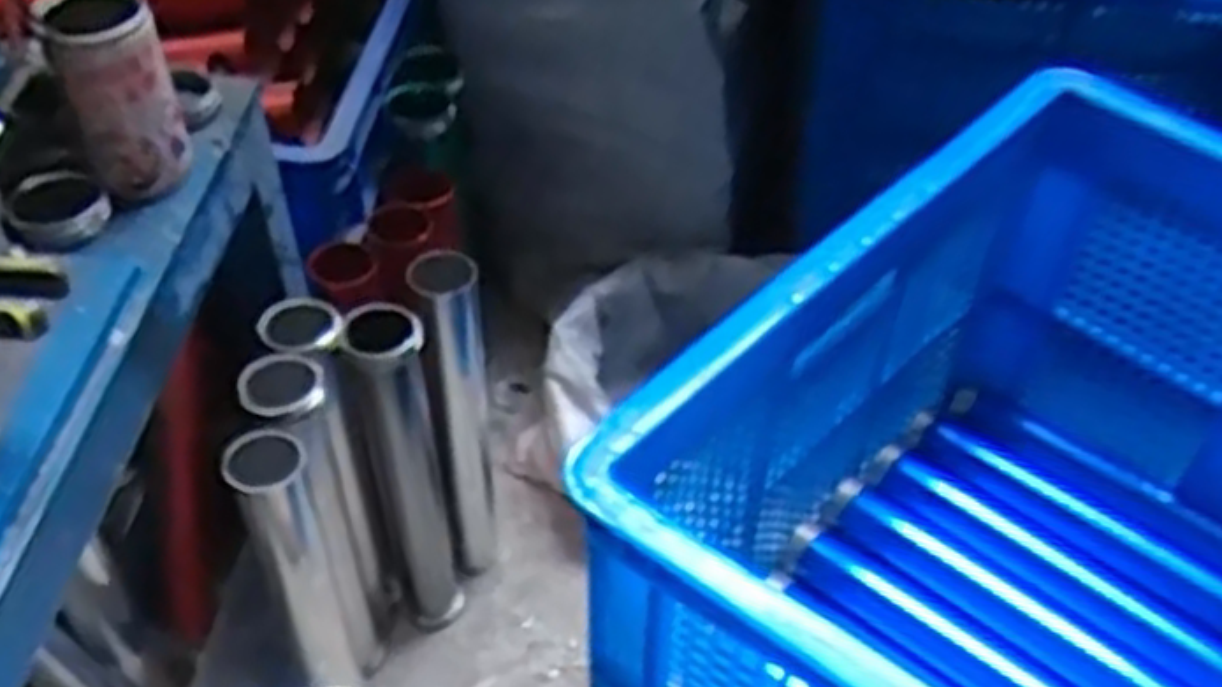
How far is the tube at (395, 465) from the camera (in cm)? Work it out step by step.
Edges: (377, 302), (428, 631)
Physical size ≈ 27.9 cm
Apparent size = √((428 - 377)² + (631 - 302)²) = 333 px
Focal length ≈ 1230 px
Depth = focal length × physical size / apparent size = 1230 × 27.9 / 333 = 103.1 cm
